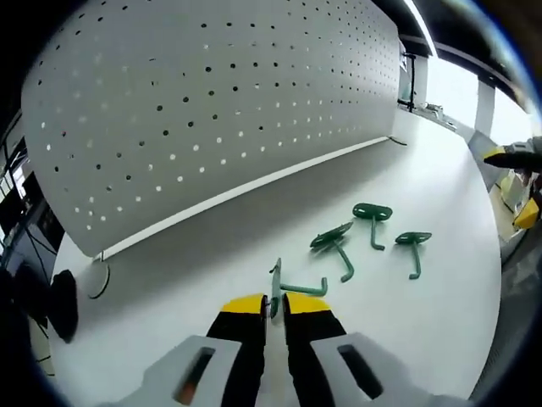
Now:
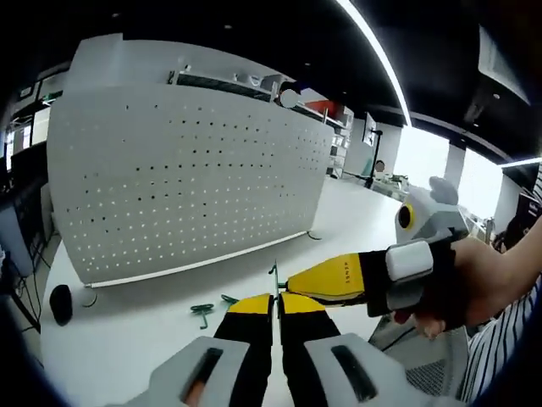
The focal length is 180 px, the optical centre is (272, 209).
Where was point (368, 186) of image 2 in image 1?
[410, 110]
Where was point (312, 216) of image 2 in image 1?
[391, 121]
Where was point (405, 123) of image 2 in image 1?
[430, 53]
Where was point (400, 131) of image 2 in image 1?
[427, 61]
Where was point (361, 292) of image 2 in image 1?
moved
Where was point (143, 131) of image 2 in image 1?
out of view
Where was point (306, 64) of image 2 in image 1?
out of view
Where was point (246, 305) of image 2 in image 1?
on the gripper
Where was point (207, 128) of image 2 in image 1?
out of view
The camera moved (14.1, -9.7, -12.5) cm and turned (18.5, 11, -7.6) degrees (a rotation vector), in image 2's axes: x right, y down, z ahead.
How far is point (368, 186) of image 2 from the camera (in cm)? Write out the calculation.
Same point in image 1: (410, 110)
Lens distortion: too large to triangulate
Depth ≈ 197.0 cm
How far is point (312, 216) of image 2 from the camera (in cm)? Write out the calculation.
Same point in image 1: (391, 121)
Lens distortion: too large to triangulate
Depth ≈ 61.7 cm
